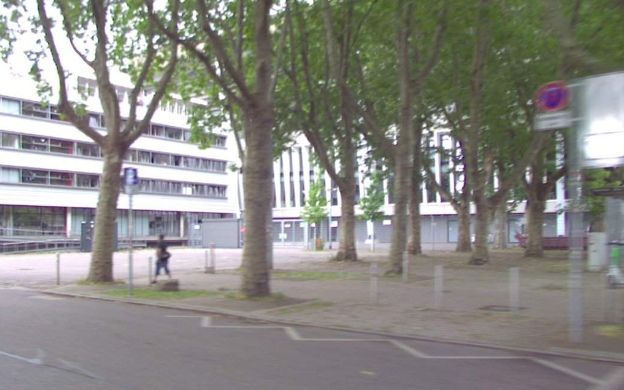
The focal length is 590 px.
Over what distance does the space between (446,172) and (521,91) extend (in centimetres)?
898

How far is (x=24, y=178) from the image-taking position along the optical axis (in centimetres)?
5176

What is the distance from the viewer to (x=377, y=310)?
40.8ft

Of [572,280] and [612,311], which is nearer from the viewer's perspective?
[612,311]

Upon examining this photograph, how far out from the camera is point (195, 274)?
23.7 m

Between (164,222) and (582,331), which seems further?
(164,222)

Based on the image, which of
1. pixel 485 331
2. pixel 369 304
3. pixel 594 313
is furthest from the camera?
pixel 369 304

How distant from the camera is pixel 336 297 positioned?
49.4 feet

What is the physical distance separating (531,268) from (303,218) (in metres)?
52.6

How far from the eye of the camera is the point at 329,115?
30.2 metres

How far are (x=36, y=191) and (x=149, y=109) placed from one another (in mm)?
38389

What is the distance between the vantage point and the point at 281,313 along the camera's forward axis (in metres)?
12.2

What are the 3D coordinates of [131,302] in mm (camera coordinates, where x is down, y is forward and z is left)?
(2517, 13889, 4348)

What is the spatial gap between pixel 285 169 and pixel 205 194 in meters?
12.1

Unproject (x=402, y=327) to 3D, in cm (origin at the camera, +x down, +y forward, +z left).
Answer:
(222, 1038, -155)

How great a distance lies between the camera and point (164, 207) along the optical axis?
6278 centimetres

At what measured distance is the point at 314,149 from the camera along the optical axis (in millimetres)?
29428

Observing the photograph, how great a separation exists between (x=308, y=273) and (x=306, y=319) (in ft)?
42.5

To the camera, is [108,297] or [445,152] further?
[445,152]

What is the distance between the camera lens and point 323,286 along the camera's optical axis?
17.9m

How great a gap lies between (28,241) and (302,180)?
116ft

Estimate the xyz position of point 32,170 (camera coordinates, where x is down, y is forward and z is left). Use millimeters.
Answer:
(-2163, 50611, 24767)

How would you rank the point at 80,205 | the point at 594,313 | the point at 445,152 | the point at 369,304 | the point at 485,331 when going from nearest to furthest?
1. the point at 485,331
2. the point at 594,313
3. the point at 369,304
4. the point at 445,152
5. the point at 80,205
